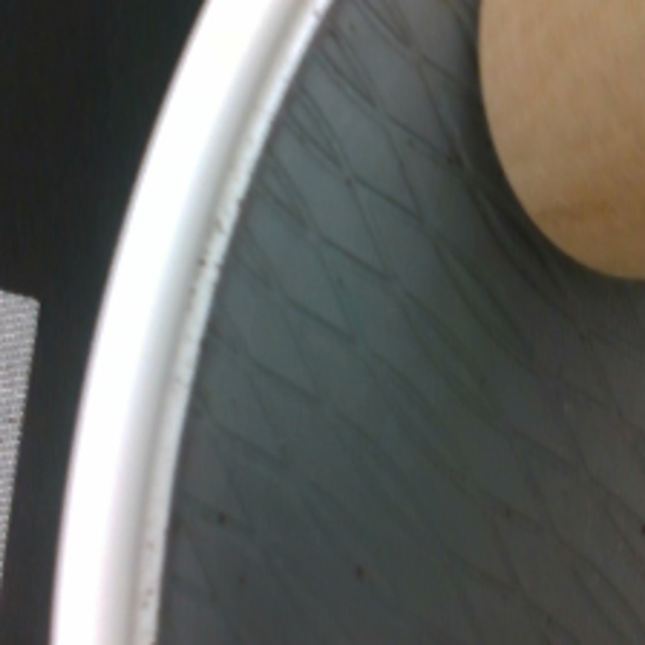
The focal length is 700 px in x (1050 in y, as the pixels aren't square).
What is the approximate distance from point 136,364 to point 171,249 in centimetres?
1.4

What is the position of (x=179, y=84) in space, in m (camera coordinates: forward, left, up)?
(0.123, 0.026, 0.027)

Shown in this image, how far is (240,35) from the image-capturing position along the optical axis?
12.4 cm

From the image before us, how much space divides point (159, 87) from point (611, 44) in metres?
0.247

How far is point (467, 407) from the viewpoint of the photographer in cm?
13.6

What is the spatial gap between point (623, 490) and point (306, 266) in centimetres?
6.8

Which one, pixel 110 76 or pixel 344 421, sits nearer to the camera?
pixel 344 421

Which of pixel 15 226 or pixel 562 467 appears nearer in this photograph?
pixel 562 467

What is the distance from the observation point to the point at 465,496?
0.447 ft

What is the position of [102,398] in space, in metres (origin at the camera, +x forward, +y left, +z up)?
(0.120, 0.039, -0.008)

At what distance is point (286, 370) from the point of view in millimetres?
132

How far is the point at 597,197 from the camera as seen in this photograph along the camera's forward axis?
104 mm

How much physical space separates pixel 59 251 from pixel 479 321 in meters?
0.219

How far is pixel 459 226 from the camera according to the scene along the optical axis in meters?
0.135

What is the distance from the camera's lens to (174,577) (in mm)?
128

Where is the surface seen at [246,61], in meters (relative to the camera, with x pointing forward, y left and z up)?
(0.125, 0.015, 0.031)

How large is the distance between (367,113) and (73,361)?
0.205 meters

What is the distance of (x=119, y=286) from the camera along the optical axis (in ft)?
0.397

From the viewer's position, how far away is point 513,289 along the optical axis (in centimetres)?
13.7

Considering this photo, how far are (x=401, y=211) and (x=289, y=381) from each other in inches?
1.19
